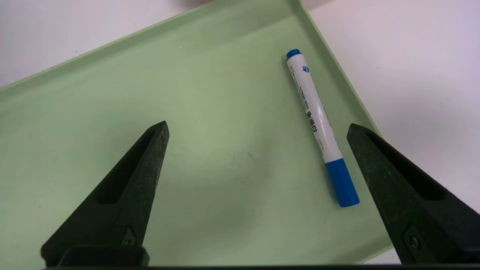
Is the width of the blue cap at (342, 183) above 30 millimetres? no
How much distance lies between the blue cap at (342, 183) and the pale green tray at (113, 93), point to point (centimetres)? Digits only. 22.4
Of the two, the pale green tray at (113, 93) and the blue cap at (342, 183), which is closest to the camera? blue cap
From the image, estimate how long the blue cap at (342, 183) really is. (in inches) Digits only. 1.5
